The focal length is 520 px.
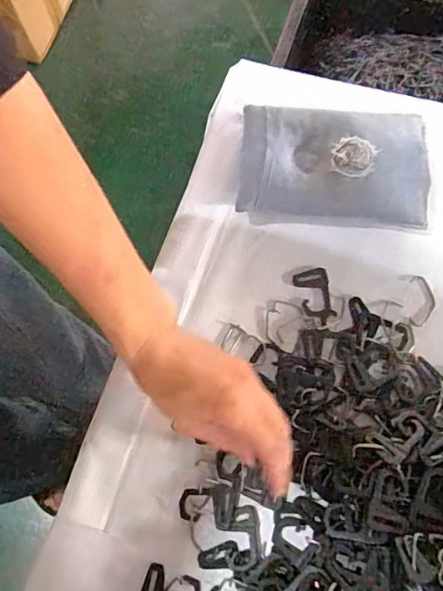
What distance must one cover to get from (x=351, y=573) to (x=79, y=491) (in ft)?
0.693

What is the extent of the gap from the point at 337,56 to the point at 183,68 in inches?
27.73

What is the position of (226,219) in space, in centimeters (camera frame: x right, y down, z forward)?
(0.5, -6.9, 47.4)

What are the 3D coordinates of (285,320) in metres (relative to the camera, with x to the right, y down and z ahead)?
(0.055, 0.021, 0.446)

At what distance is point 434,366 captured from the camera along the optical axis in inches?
16.81

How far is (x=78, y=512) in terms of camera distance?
401 mm

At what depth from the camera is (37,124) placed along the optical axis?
0.297 m

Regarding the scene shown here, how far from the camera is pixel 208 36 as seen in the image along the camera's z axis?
4.569 ft

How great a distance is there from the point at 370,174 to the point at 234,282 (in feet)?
0.498

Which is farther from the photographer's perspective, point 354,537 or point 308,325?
point 308,325

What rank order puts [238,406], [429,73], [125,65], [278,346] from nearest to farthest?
[238,406] < [278,346] < [429,73] < [125,65]

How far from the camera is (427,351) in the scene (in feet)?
1.413

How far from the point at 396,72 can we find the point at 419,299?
1.135ft

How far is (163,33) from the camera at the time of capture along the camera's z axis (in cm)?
140.9

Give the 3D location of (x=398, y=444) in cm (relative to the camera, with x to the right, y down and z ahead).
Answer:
(12.9, 10.9, 37.8)

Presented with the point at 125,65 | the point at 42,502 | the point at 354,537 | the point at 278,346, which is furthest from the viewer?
the point at 125,65

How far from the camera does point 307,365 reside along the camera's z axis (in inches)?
16.90

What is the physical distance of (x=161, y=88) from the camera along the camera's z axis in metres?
1.309

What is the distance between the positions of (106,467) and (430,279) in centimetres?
31.4

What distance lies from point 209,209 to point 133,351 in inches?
7.70

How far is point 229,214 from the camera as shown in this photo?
47.5 centimetres

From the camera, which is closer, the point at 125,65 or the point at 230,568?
the point at 230,568

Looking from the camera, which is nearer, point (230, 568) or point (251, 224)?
point (230, 568)
